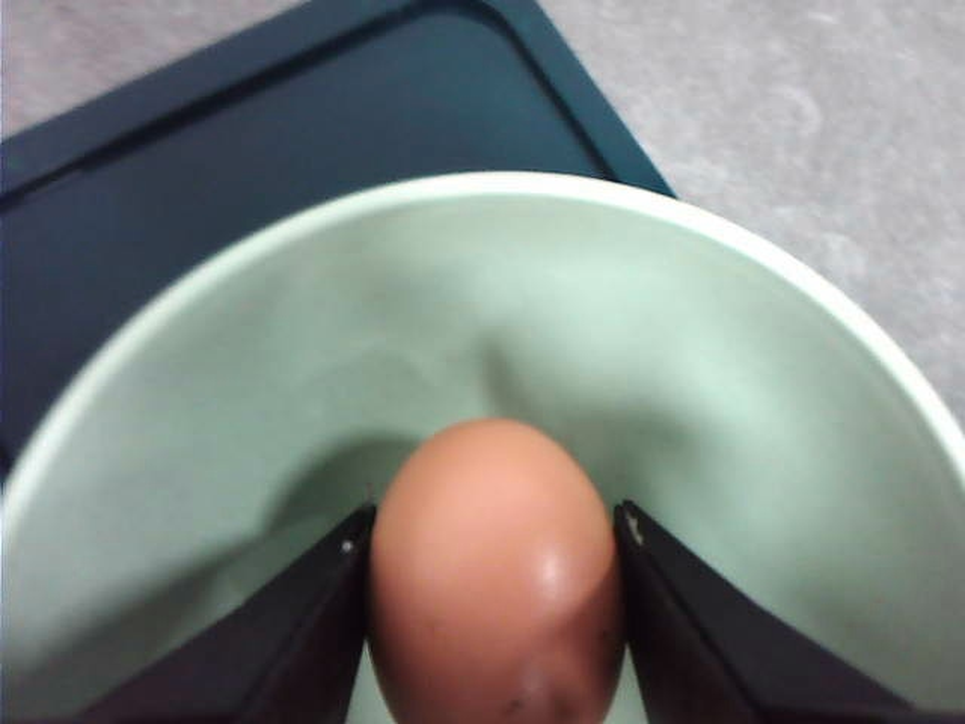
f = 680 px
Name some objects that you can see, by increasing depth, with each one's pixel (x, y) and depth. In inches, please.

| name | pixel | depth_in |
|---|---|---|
| light green bowl | [701, 374] | 4.8 |
| black plastic tray | [104, 204] | 6.1 |

